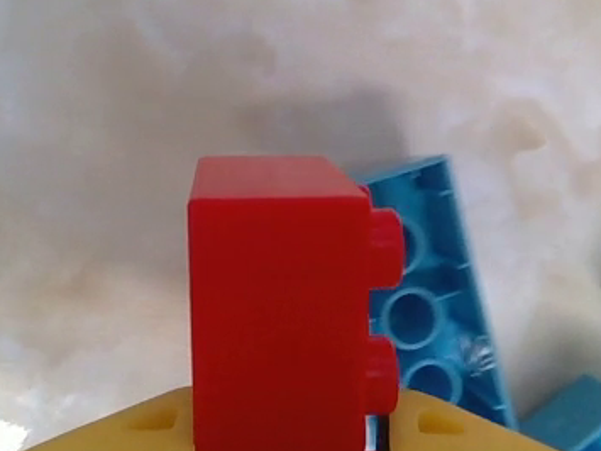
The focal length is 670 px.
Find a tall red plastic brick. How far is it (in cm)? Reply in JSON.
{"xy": [292, 244], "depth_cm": 6.9}
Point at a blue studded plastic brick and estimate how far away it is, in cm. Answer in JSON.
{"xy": [593, 423], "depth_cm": 14.9}
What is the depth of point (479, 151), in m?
0.164
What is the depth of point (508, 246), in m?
0.166
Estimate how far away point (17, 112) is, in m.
0.148
